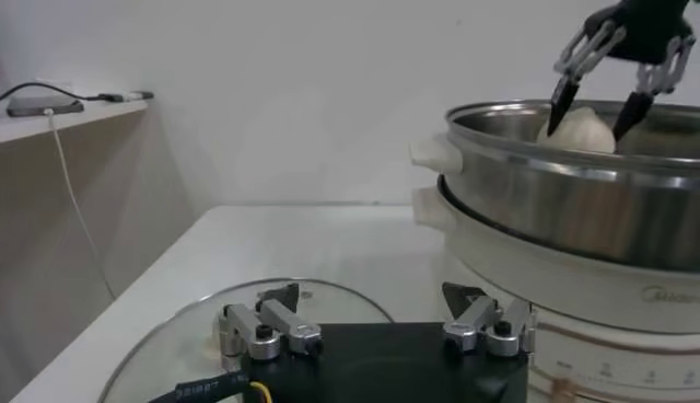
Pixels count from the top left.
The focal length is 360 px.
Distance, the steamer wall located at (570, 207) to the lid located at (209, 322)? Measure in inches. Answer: 14.6 inches
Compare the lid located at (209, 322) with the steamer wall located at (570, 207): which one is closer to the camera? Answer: the steamer wall
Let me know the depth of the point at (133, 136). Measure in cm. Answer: 68.1 centimetres
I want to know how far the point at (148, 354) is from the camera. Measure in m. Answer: 0.354 metres
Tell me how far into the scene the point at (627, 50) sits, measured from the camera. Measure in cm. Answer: 33.3 centimetres
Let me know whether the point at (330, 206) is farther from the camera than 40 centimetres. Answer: yes
